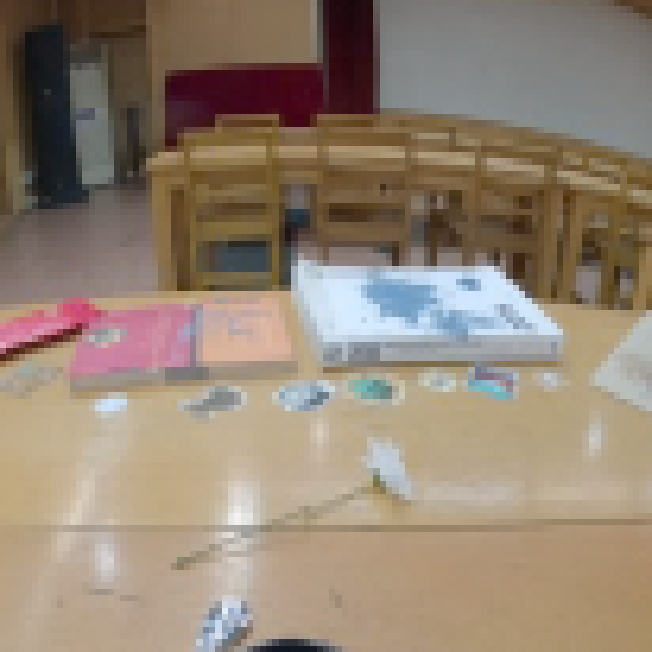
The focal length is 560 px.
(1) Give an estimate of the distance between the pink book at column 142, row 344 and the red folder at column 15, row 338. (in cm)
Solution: I get 18.2 centimetres.
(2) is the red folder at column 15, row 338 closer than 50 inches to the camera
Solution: Yes.
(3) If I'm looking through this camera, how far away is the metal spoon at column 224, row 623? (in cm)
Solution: Maybe 27.7 centimetres.
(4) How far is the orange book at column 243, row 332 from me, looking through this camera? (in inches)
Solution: The depth is 23.4 inches.
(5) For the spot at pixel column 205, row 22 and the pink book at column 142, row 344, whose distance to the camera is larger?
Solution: The spot at pixel column 205, row 22, by depth.
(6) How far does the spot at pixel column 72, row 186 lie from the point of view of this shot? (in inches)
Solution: Its depth is about 218.1 inches.
